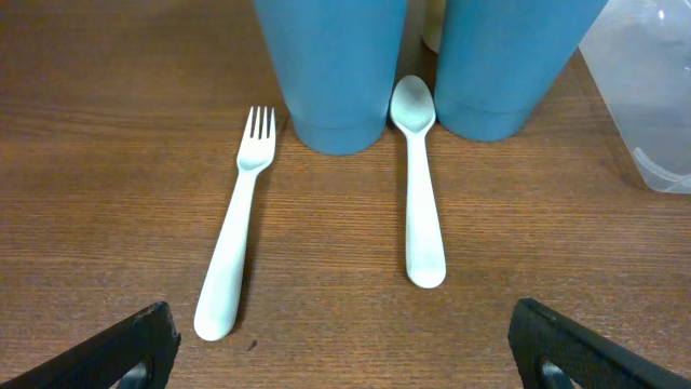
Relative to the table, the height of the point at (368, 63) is 7.4 centimeters.
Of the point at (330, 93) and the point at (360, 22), the point at (360, 22) is higher.
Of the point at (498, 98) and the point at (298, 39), the point at (498, 98) is lower.
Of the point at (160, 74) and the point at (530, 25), the point at (530, 25) is higher.
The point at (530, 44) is 8.0 centimeters above the table.
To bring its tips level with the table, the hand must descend 9.9 centimeters.
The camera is 19.8 centimeters above the table.
